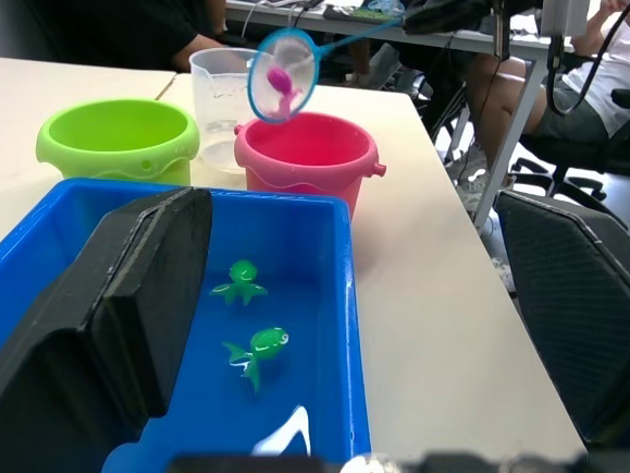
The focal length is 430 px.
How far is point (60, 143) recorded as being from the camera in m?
0.326

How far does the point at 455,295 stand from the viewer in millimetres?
329

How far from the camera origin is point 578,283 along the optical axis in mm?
68

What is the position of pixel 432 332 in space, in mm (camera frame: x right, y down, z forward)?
(82, 67, 296)

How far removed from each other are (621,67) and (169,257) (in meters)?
1.650

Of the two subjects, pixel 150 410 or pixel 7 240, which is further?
pixel 7 240

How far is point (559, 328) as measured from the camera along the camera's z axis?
0.241 feet

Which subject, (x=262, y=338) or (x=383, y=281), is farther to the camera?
(x=383, y=281)

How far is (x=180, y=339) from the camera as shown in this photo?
0.250 ft

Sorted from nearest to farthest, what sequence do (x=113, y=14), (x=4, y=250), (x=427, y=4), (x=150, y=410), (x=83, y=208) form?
1. (x=150, y=410)
2. (x=4, y=250)
3. (x=83, y=208)
4. (x=427, y=4)
5. (x=113, y=14)

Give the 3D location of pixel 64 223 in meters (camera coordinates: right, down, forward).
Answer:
(-0.160, -0.008, 0.272)

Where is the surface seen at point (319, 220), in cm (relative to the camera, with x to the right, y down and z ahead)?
(0.3, -1.1, 28.6)

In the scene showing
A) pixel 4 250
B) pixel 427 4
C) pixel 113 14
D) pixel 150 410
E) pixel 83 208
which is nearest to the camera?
pixel 150 410

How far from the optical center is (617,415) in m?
0.063

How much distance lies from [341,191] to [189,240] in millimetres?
236

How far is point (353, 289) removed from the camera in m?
0.222

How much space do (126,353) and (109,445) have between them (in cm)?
1.6

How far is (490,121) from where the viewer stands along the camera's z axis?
1351mm

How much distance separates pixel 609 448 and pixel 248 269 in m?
0.250

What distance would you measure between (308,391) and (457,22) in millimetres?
325

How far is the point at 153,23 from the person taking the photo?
2.877 feet

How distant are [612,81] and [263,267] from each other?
4.865ft

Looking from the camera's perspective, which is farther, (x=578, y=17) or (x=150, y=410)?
(x=578, y=17)
